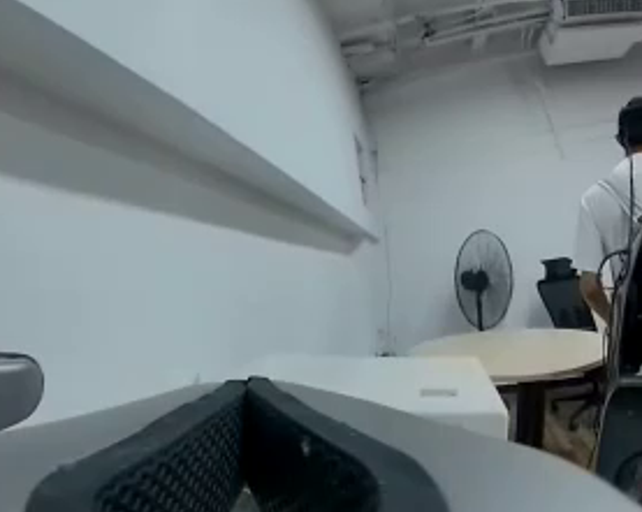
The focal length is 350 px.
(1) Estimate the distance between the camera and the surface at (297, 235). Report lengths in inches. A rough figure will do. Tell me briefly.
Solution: Maybe 62 in.
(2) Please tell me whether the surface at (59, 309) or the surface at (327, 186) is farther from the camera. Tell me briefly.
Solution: The surface at (327, 186) is further.
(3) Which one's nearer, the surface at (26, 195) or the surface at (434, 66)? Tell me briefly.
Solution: Should be the surface at (26, 195).
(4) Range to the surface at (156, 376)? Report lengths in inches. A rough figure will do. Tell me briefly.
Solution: Close to 26 in.
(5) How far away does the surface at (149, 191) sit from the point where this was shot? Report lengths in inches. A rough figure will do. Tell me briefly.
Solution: Close to 26 in.
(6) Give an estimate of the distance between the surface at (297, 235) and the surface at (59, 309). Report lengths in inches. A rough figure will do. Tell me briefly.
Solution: Somewhere around 47 in.
